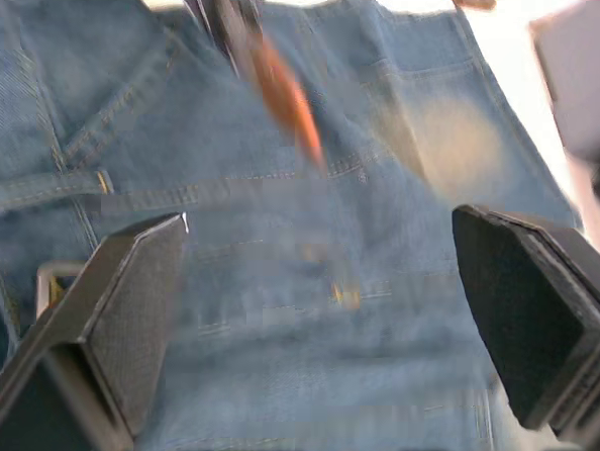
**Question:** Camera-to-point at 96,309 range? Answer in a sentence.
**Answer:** I'd say 62 millimeters.

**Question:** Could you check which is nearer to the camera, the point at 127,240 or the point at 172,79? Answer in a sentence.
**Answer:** The point at 127,240 is in front.

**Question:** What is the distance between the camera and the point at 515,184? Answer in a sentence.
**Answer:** The camera is 391 millimeters from the point at 515,184.

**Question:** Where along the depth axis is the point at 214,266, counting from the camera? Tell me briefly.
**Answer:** Roughly 219 millimeters.

